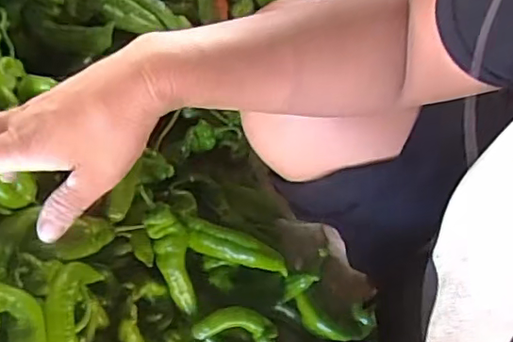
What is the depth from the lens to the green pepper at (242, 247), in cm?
75.6
